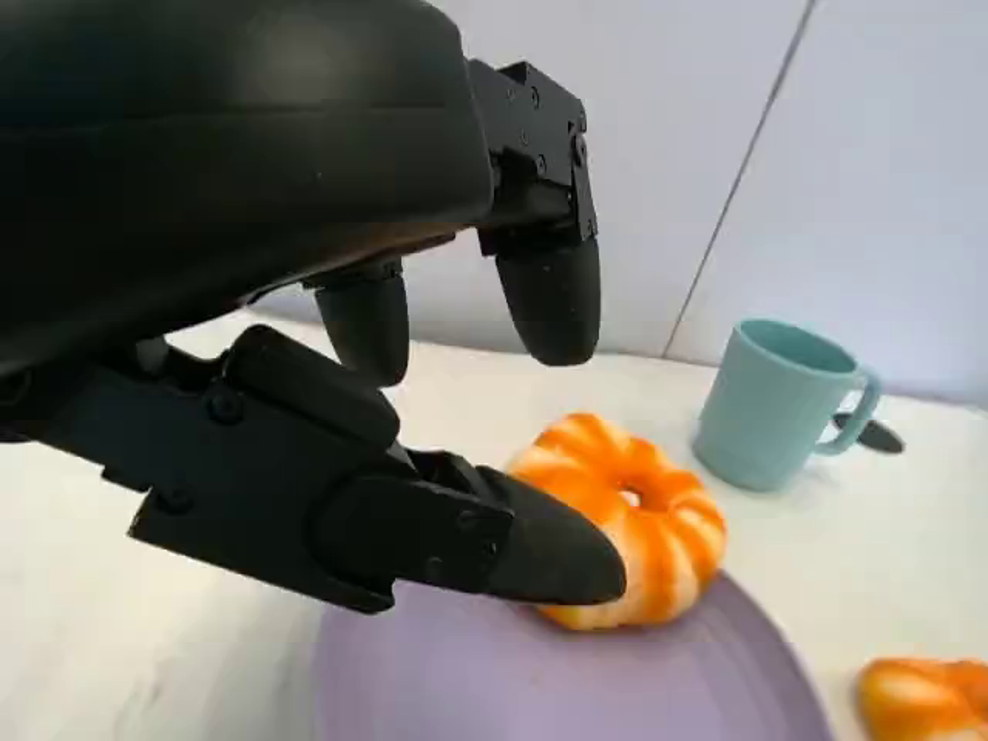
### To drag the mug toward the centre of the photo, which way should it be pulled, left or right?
left

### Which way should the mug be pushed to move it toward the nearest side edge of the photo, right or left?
right

